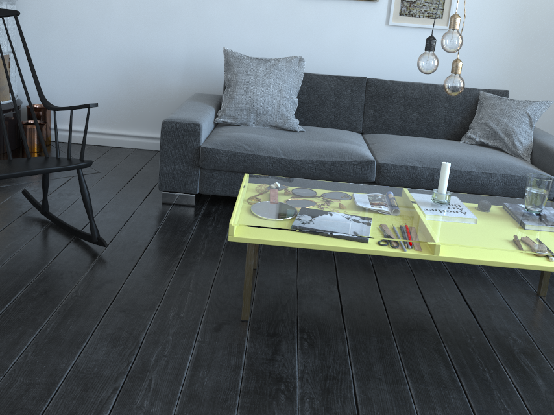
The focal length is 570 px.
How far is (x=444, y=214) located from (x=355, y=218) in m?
1.68

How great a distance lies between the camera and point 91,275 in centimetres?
236

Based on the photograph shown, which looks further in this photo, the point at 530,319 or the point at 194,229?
the point at 194,229

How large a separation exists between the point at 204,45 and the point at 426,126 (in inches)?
65.4

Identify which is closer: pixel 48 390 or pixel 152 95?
pixel 48 390

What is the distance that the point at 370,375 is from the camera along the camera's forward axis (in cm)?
191

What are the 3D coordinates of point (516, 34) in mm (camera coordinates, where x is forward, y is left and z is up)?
(3920, -1682, 1211)

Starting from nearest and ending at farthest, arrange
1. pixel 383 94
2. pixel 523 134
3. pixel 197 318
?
pixel 197 318, pixel 523 134, pixel 383 94

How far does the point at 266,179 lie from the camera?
40.2ft

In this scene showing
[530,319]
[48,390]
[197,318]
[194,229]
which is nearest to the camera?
[48,390]

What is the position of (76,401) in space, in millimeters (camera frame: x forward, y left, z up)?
(1669, 560, -536)

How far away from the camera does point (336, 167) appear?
3.06m

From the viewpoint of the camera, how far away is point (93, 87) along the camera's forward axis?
13.6ft

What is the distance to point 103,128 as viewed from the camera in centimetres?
424

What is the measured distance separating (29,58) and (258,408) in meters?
2.00

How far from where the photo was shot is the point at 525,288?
2.60m

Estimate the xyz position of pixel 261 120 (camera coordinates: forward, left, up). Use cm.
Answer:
(346, 9, 53)

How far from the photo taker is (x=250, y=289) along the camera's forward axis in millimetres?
2095

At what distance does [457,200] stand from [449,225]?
63cm

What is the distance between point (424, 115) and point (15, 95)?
282 centimetres

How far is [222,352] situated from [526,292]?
4.63 ft

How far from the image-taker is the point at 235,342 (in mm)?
2006

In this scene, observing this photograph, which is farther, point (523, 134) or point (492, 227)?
point (492, 227)
